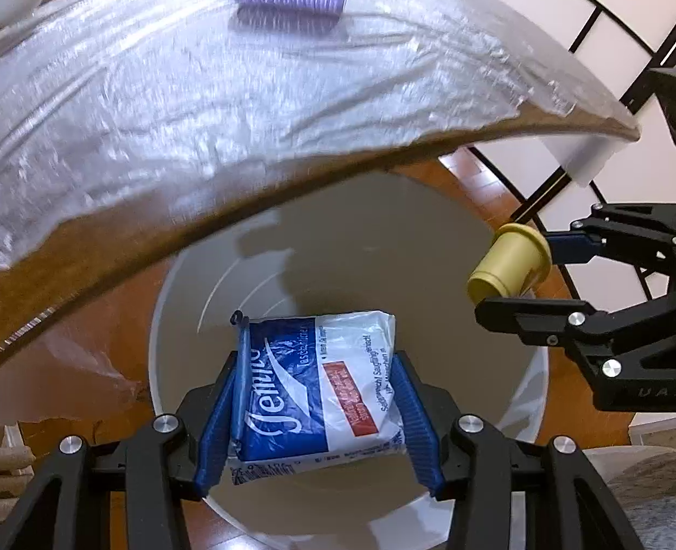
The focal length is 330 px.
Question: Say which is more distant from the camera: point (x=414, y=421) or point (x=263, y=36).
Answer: point (x=263, y=36)

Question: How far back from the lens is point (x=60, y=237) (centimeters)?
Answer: 7.2

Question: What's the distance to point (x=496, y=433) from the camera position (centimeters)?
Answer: 6.9

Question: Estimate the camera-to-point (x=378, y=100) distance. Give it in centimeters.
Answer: 12.2

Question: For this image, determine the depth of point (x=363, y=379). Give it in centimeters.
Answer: 9.7

